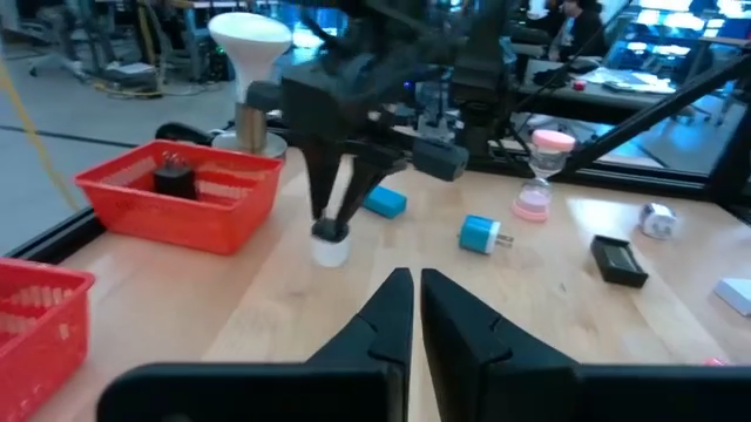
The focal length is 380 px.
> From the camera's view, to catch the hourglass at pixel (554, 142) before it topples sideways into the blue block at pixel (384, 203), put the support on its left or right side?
left
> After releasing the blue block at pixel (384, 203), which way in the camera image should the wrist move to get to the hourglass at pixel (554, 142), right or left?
right
